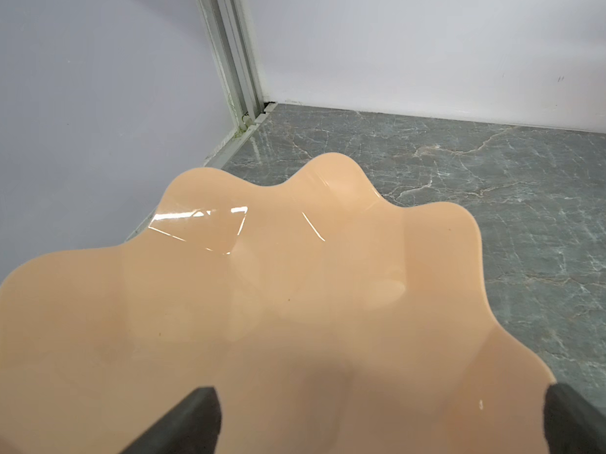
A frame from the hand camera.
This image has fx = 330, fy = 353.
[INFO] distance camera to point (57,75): 0.294 metres
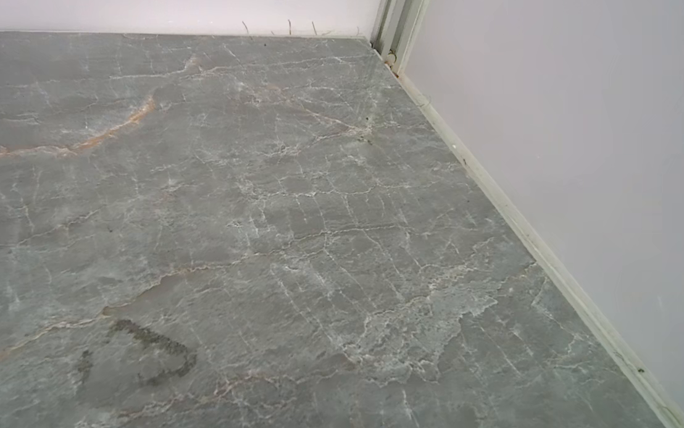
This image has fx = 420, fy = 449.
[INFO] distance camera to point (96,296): 0.175 metres
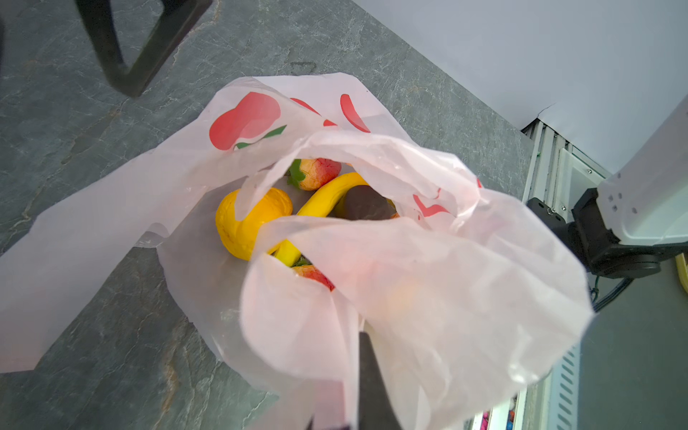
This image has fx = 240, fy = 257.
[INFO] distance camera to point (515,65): 0.466 metres
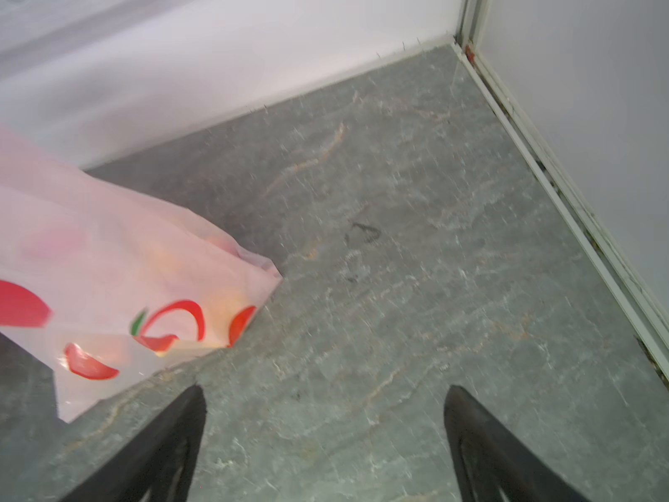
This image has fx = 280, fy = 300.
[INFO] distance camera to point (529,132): 0.410 metres
